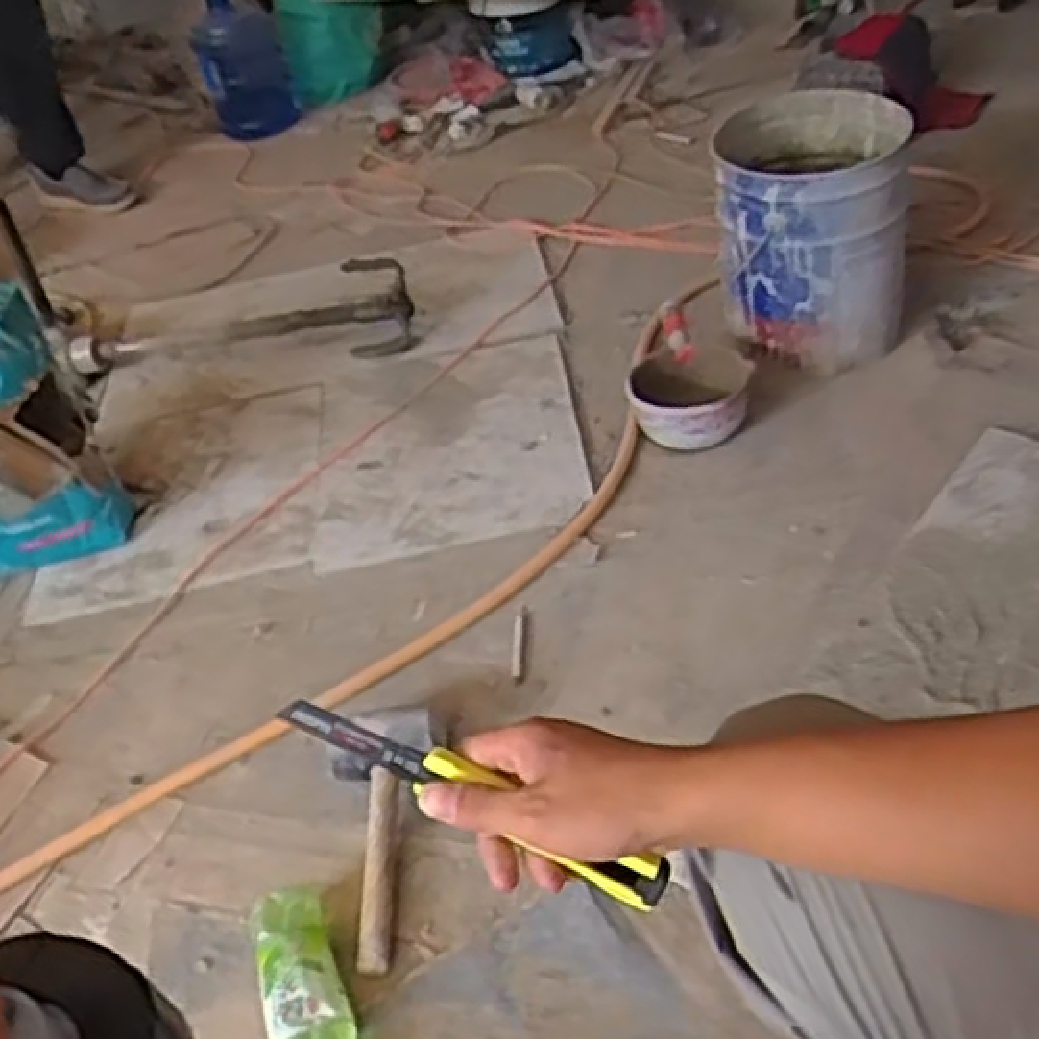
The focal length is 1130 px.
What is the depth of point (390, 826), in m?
1.119
